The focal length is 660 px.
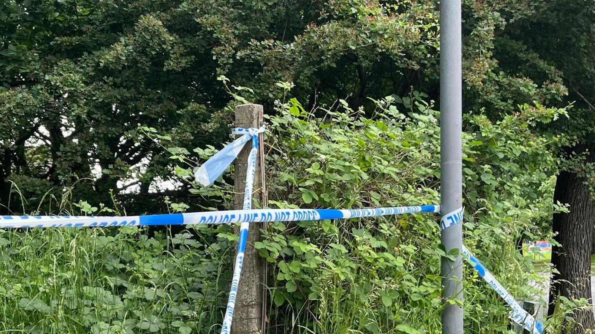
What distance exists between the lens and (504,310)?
3.52 metres

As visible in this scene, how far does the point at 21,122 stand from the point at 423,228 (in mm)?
5149

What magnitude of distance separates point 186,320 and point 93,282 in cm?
75

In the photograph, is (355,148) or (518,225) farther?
(518,225)

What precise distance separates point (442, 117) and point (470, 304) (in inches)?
39.9

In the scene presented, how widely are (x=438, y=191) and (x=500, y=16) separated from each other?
3.89 m

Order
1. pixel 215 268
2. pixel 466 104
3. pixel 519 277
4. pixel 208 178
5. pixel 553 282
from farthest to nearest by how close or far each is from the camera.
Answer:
1. pixel 466 104
2. pixel 553 282
3. pixel 519 277
4. pixel 215 268
5. pixel 208 178

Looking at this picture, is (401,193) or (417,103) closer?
(401,193)

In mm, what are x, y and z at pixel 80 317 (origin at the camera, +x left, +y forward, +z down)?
(1039, 3070, 720)

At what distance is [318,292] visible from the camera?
2.75 metres

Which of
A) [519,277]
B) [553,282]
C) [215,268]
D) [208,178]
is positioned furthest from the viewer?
[553,282]

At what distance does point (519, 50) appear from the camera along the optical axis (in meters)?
7.47

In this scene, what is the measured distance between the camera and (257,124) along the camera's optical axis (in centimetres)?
291

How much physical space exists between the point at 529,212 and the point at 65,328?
2.59 meters

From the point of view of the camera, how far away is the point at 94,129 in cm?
693

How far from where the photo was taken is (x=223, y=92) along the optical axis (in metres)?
7.43

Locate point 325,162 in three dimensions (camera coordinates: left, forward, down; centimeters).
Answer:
(-13, 307, -2)

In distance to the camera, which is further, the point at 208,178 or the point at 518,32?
the point at 518,32

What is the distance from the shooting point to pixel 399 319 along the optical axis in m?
2.98

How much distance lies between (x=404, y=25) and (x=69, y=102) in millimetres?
3544

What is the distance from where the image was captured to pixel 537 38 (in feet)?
26.3

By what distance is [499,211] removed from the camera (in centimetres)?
383

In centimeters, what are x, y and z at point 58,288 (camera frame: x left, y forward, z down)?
(123, 331, 63)
